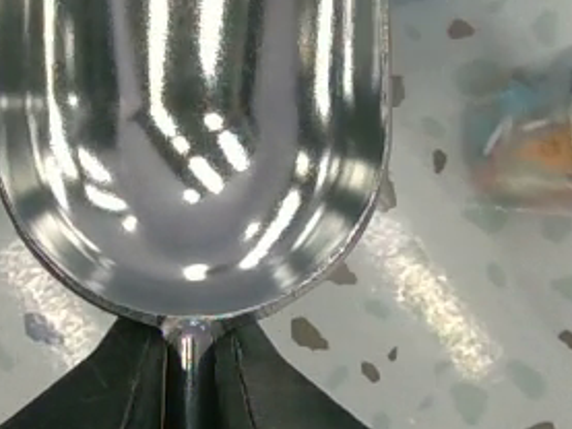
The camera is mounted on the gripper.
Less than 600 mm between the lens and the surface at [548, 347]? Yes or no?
Yes
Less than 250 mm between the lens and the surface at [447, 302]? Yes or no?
No
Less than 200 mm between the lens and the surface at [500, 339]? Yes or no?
No
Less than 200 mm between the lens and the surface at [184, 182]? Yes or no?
Yes
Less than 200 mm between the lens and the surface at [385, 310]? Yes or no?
No
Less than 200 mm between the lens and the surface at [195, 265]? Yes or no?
Yes
